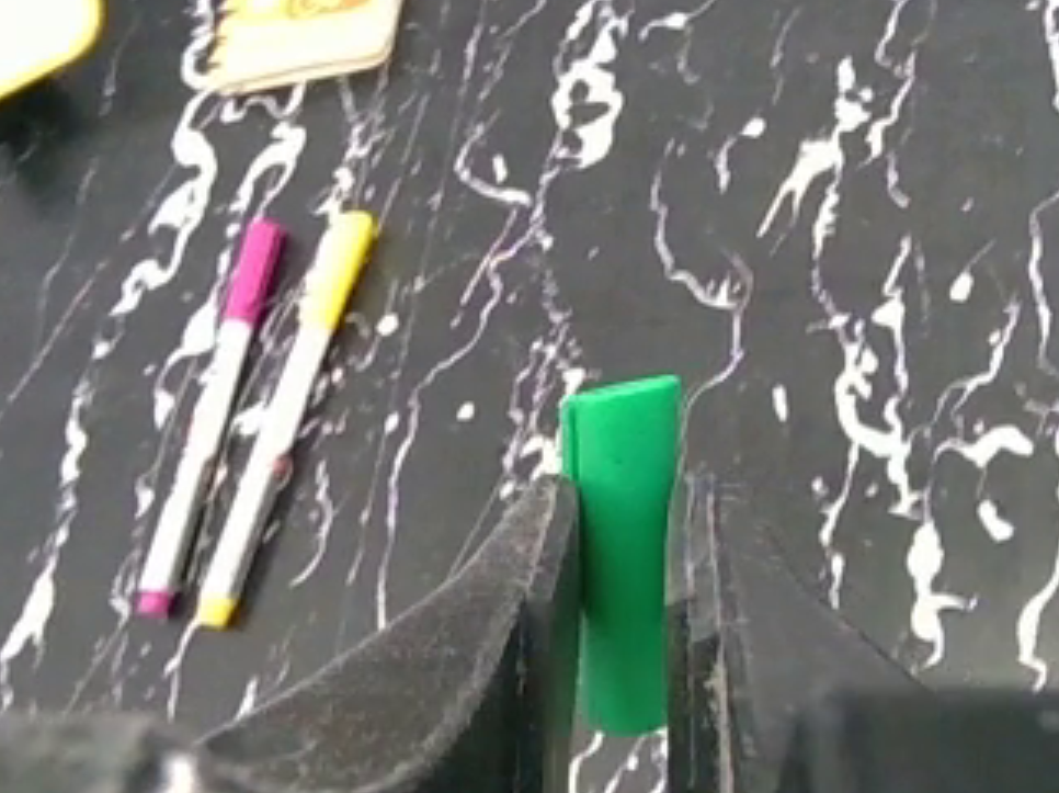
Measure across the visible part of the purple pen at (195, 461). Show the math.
Real span ≈ 13.8 cm
Endpoints: (150, 613), (268, 222)
Span in the image = √((268 − 150)² + (613 − 222)²) = 408 px
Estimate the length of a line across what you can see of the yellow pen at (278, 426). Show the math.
Real span ≈ 14.3 cm
Endpoints: (207, 626), (357, 211)
Span in the image = √((357 − 207)² + (626 − 211)²) = 441 px
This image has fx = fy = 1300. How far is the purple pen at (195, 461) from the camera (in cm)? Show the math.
Depth = focal length × real span / span in the image = 1300 × 13.8 / 408 = 44.0 cm
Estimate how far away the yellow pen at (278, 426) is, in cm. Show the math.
Depth = focal length × real span / span in the image = 1300 × 14.3 / 441 = 42.2 cm
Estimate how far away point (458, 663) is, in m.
0.09
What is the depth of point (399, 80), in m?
0.47
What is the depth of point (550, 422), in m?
0.39
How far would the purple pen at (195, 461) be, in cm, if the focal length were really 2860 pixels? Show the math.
Depth = focal length × real span / span in the image = 2860 × 13.8 / 408 = 96.7 cm
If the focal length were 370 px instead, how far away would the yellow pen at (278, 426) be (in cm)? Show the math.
Depth = focal length × real span / span in the image = 370 × 14.3 / 441 = 12.0 cm
